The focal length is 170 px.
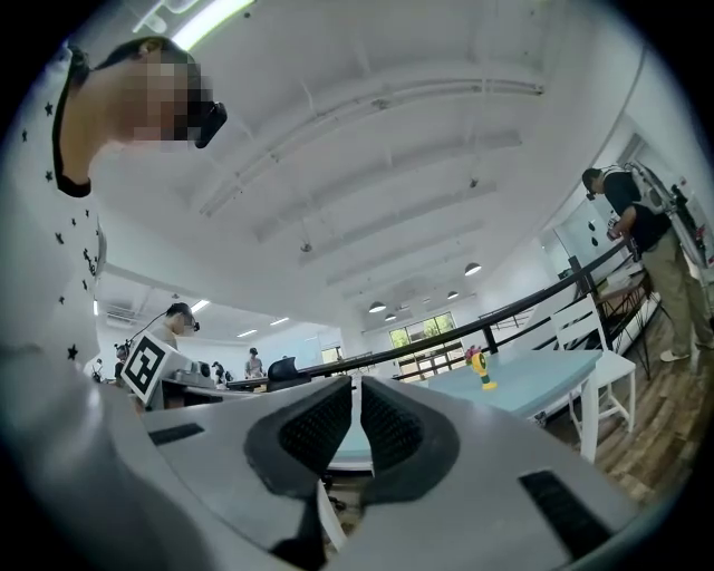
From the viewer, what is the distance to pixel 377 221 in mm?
3717

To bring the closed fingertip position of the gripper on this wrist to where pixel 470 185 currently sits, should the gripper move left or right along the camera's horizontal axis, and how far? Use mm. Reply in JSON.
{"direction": "right", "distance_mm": 1827}

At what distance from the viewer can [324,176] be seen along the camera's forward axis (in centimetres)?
231.7

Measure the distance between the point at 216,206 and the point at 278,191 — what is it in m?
0.948

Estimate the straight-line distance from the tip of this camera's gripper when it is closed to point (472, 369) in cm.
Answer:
112.1

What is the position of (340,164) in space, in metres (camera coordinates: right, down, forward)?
(-0.245, -1.908, 2.194)

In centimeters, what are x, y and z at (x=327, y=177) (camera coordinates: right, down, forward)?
(-46.7, -178.0, 234.9)

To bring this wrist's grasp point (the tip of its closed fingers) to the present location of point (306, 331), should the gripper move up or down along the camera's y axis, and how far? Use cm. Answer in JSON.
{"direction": "down", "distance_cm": 146.3}

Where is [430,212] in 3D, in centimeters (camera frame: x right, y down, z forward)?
(172.0, -184.8, 359.0)

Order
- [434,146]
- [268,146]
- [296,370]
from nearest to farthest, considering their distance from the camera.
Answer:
1. [296,370]
2. [268,146]
3. [434,146]

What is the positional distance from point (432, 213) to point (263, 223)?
3773mm

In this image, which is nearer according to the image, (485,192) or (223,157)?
(223,157)

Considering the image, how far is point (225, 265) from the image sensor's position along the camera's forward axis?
8.139ft

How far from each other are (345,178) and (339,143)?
2.017 ft

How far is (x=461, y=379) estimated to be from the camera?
0.776m

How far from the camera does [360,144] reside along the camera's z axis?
1.960m

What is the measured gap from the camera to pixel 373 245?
4.475 metres

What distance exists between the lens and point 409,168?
7.837 ft

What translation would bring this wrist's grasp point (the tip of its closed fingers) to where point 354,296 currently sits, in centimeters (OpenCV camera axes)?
(-10.3, 15.4, 631.4)

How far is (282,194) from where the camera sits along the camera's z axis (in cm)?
235.1

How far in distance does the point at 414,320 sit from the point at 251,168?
21.620ft

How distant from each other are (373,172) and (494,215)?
4076mm

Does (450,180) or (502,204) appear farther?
(502,204)

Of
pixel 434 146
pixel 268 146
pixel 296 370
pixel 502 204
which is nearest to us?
pixel 296 370

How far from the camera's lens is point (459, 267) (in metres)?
5.796

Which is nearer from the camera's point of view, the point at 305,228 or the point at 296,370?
the point at 296,370

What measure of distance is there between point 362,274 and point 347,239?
165.4 cm
